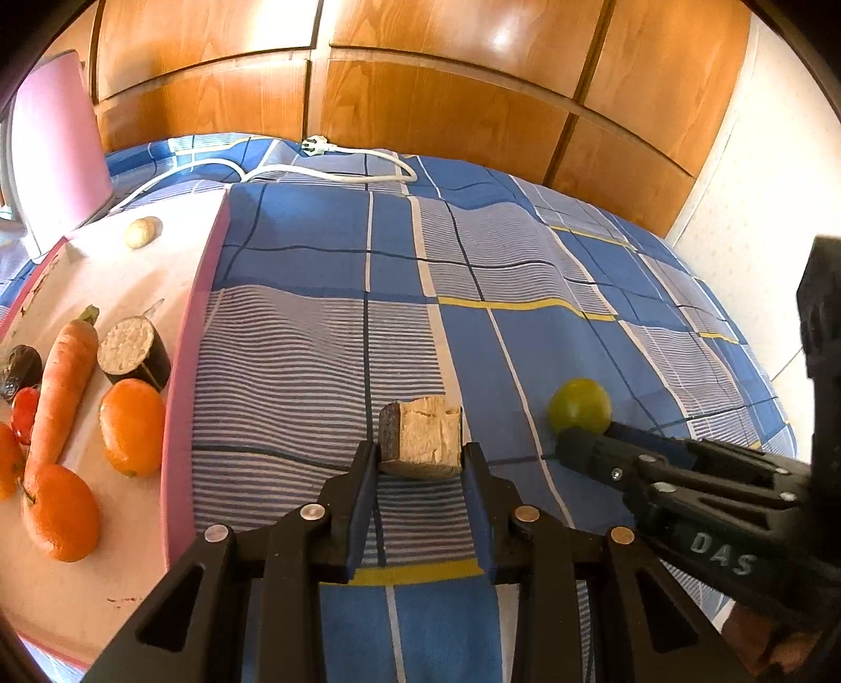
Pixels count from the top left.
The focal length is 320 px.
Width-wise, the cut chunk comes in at 0.030 meters.
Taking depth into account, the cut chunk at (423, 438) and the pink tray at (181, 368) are 0.102 meters apart.
